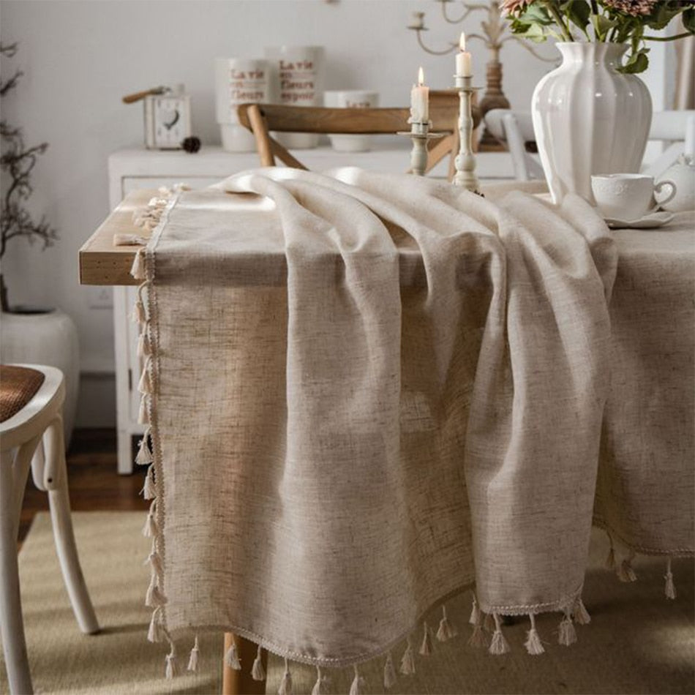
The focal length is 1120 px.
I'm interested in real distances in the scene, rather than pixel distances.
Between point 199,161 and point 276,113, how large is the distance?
1.85 ft

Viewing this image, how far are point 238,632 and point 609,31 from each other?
1.05 meters

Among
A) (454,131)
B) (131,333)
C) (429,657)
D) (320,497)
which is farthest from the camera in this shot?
(131,333)

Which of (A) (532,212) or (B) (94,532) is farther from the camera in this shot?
(B) (94,532)

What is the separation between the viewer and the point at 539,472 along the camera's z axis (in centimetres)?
131

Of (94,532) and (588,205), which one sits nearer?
(588,205)

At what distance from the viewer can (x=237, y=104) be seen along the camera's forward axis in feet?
10.1

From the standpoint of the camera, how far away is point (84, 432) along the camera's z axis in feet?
11.1

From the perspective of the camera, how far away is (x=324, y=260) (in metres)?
1.28

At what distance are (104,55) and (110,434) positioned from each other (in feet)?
3.66

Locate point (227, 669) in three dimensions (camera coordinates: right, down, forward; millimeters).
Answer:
(-169, 454, 1584)

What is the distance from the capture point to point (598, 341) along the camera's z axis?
1292 mm

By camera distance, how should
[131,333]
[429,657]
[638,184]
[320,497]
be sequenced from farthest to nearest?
[131,333] → [429,657] → [638,184] → [320,497]

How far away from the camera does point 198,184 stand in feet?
9.68

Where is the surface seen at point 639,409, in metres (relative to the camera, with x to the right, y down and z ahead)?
(0.36, 0.08, 1.40)

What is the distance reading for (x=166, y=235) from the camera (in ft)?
4.45

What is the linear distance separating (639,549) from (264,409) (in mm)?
509

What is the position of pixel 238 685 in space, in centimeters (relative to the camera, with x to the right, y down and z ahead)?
(-16, 48, 160)

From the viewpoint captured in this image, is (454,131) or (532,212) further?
(454,131)

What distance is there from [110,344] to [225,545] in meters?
2.13

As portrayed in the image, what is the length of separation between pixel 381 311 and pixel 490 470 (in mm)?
237

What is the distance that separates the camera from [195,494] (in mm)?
1353

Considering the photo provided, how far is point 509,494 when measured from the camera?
51.6 inches
